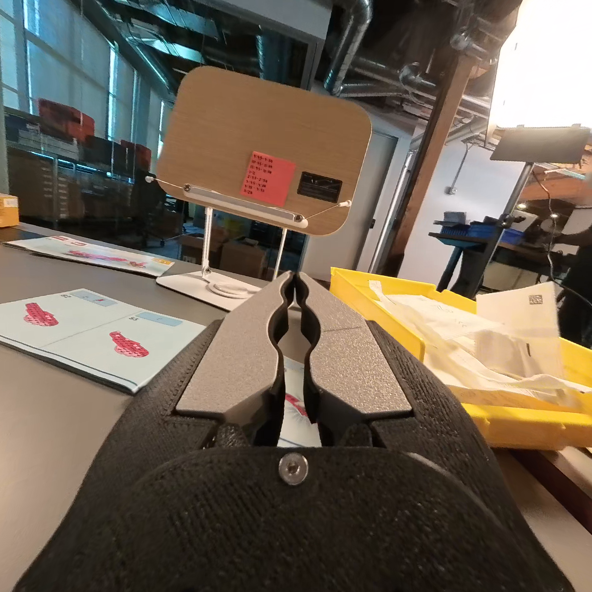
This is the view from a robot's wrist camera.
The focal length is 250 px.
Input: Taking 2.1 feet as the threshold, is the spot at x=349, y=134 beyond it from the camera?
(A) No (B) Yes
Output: (A) No
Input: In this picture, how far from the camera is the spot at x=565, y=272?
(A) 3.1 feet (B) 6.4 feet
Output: (B) 6.4 feet
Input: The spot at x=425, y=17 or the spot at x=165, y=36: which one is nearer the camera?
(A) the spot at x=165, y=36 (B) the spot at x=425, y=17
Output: (B) the spot at x=425, y=17
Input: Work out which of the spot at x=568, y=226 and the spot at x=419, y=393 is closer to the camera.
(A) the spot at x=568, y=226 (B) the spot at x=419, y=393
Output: (B) the spot at x=419, y=393
